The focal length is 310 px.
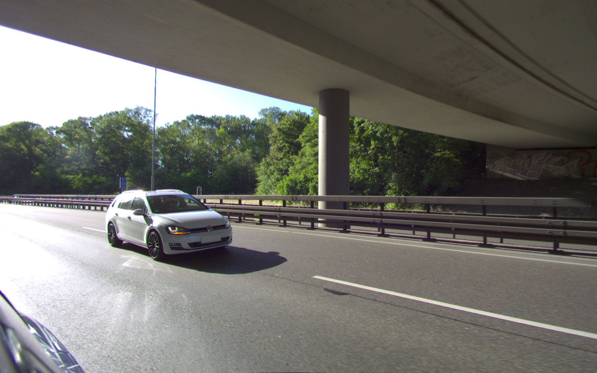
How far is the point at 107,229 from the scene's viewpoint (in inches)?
334

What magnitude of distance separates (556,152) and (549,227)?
2308 cm

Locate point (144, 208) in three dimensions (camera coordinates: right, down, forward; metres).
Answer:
(-4.22, 0.63, 8.75)

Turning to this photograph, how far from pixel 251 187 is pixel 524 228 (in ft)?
246

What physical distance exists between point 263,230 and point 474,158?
26.6 meters

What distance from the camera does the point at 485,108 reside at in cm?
1496

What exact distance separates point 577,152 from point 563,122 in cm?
638

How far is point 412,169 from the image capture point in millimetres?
26026

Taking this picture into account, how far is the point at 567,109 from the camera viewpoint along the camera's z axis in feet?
55.0

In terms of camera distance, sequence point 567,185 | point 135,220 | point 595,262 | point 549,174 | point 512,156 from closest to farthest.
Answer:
point 595,262 < point 135,220 < point 567,185 < point 549,174 < point 512,156

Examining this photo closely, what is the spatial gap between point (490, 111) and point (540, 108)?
11.5 ft

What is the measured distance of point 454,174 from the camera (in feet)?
83.0

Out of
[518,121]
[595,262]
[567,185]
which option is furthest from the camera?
[567,185]

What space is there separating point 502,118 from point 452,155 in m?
12.1

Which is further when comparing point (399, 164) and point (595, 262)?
point (399, 164)

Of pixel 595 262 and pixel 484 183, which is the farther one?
pixel 484 183

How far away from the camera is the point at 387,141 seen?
25.8 metres

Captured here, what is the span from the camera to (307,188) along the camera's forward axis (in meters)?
34.0

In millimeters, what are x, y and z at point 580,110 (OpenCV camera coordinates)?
(15765, -3992, 17041)

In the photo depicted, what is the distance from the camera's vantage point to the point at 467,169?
29366mm

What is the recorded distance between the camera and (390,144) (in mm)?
25946

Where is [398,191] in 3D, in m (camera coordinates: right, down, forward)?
(9.10, 0.46, 27.01)
